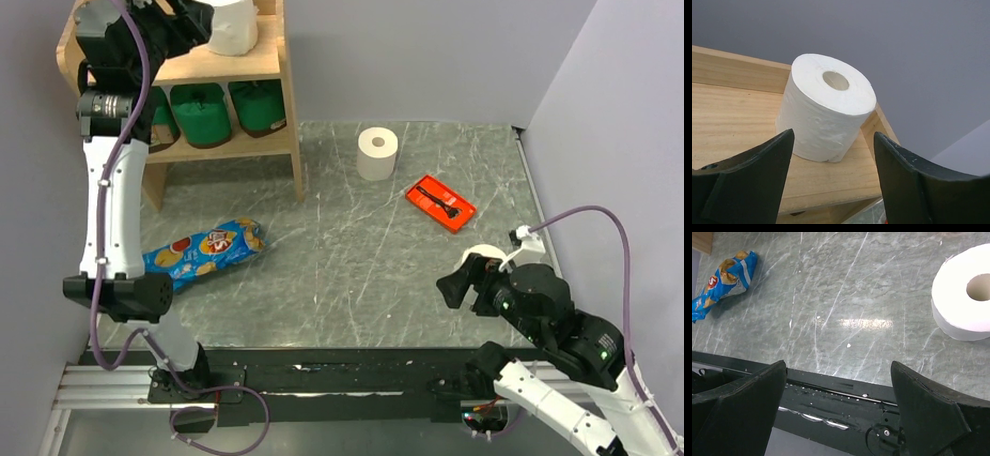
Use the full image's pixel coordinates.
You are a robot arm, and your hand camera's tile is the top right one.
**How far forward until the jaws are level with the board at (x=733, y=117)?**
Approx. 6.9 centimetres.

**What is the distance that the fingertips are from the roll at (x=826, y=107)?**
I'd put it at 4.4 centimetres.

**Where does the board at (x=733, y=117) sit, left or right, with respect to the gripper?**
Confirmed: left.

